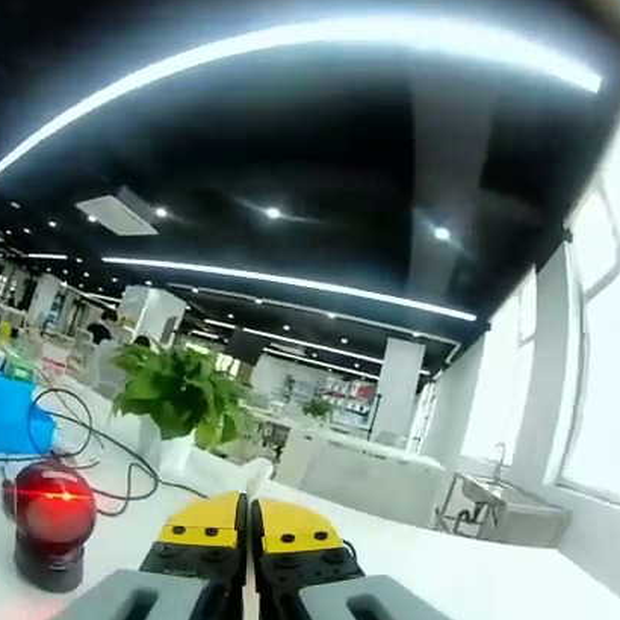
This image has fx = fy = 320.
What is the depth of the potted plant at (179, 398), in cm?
71.9
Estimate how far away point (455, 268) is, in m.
2.975
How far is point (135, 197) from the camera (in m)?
3.364
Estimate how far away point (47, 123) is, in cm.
197.4
